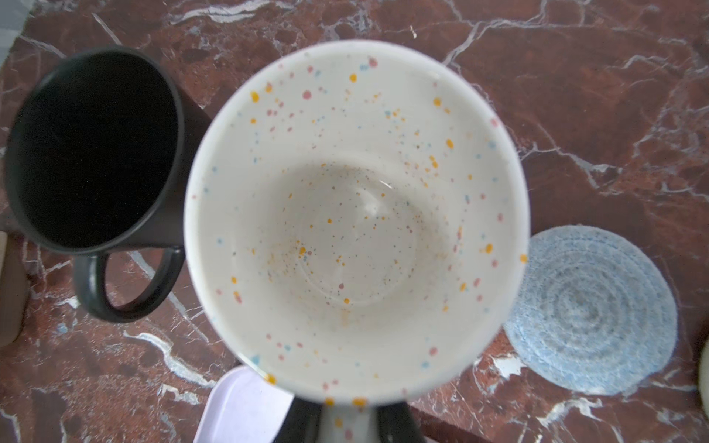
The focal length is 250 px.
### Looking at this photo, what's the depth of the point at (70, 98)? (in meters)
About 0.125 m.

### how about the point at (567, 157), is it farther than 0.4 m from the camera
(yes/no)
No.

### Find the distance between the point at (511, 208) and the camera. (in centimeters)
About 6.6 cm.

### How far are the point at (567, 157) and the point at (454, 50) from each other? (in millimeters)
About 120 mm.

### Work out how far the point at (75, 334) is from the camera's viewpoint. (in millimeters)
About 219 mm.

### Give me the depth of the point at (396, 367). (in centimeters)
About 6.7 cm.

